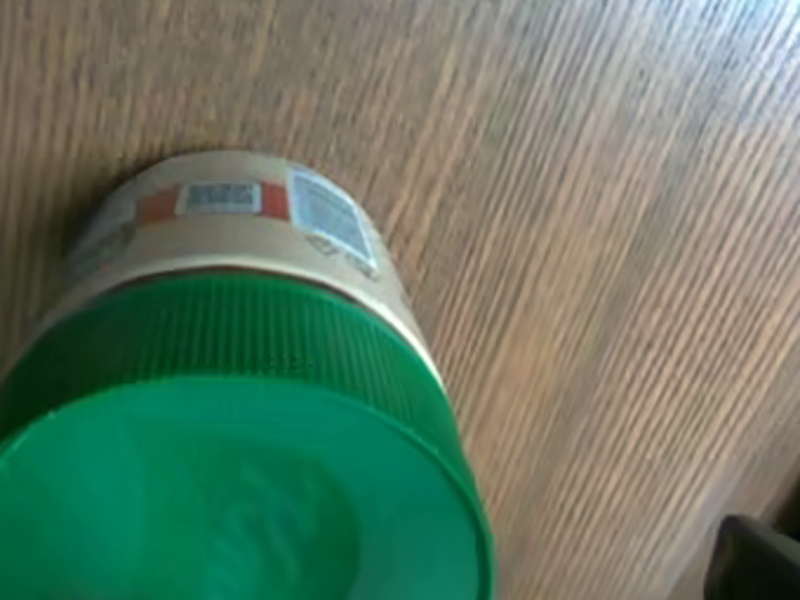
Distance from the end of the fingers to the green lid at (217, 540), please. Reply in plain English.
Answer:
Straight-line range from the fingertips to the green lid at (217, 540): 1.5 cm.
